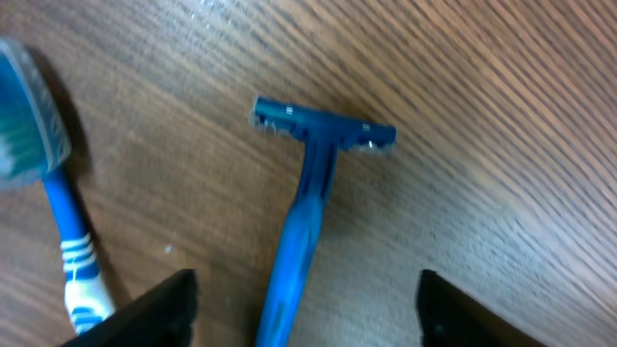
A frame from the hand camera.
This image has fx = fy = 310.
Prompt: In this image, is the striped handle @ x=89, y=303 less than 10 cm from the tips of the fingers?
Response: yes

